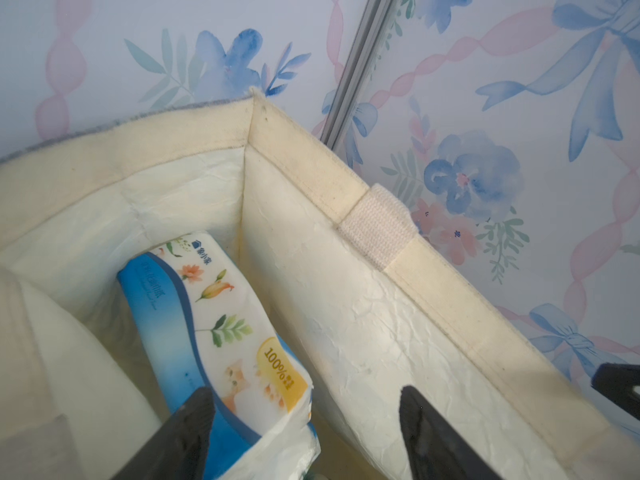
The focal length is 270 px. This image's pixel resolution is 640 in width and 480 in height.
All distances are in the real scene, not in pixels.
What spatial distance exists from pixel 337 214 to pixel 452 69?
39.6cm

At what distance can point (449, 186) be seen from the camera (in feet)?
1.65

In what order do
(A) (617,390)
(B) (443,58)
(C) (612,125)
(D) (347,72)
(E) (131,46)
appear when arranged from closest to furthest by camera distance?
1. (A) (617,390)
2. (E) (131,46)
3. (C) (612,125)
4. (B) (443,58)
5. (D) (347,72)

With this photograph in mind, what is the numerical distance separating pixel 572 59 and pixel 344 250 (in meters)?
0.39

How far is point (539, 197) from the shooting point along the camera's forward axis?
0.41m

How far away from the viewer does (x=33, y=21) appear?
0.706ft

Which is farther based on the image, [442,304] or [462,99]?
[462,99]

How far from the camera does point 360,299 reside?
0.17m

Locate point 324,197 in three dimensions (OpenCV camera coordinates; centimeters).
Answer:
(0.2, -2.4, 16.7)

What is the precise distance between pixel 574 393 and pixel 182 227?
0.785 ft

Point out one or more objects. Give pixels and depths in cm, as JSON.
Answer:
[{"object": "blue-and-white tissue pack", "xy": [219, 323], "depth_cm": 14.5}]

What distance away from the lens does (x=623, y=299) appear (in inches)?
15.45

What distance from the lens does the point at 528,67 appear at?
1.204 feet

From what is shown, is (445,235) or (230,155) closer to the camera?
(230,155)

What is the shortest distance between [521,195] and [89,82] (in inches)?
22.64

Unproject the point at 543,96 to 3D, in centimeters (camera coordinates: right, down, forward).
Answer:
(29.1, -17.5, 36.7)

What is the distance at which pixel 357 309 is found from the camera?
176 millimetres

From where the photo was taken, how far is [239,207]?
0.20m
